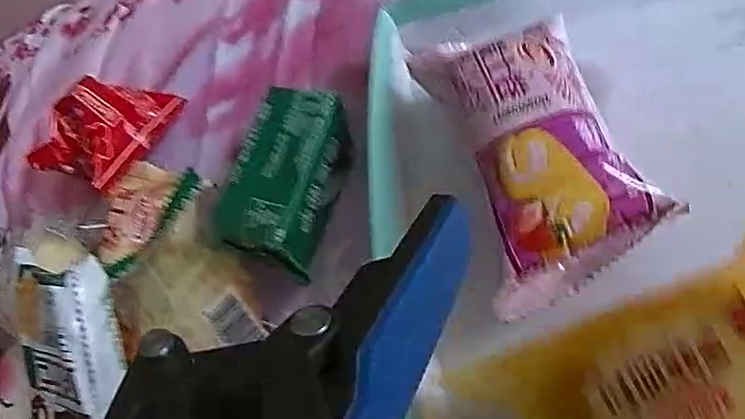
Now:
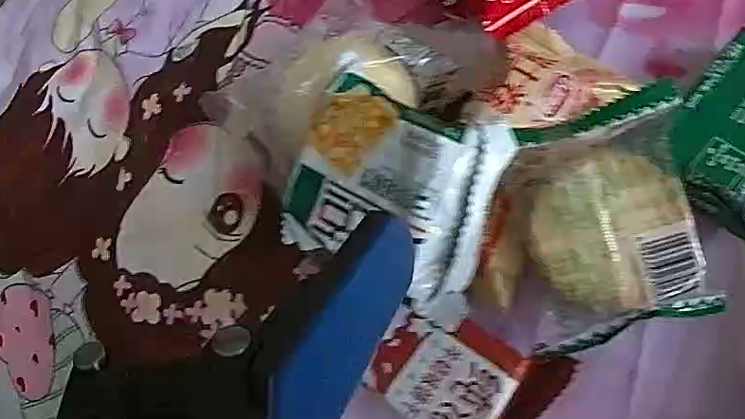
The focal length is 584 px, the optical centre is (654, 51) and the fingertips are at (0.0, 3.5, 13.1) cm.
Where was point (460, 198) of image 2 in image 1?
[79, 327]
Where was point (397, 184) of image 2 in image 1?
[51, 333]
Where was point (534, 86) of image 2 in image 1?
[124, 219]
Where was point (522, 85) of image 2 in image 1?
[117, 221]
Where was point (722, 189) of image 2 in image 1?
[264, 243]
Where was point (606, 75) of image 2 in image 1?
[168, 184]
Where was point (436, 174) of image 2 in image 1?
[60, 316]
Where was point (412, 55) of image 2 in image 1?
[70, 230]
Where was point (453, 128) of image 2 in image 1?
[60, 277]
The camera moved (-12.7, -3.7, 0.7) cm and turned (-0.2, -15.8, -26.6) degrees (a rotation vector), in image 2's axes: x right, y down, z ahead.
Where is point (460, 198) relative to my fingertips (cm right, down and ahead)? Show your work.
Match in image 1: (79, 327)
Lens distortion: too large to triangulate
Depth by eye: about 15.0 cm
Right of the camera: about -5.3 cm
Down from the camera: about 4.0 cm
Offset = (right, down, depth) - fingertips = (-5.3, 4.0, 15.0) - (0.0, 3.5, 13.1) = (-5.3, 0.5, 1.9) cm
Between the fingers? no
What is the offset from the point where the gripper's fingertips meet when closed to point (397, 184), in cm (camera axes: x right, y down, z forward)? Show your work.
Match in image 1: (51, 333)
Lens distortion: too large to triangulate
Depth by eye: about 14.8 cm
Right of the camera: about -7.1 cm
Down from the camera: about 3.7 cm
Offset = (right, down, depth) - fingertips = (-7.1, 3.7, 14.8) - (0.0, 3.5, 13.1) = (-7.1, 0.2, 1.7) cm
Between the fingers? no
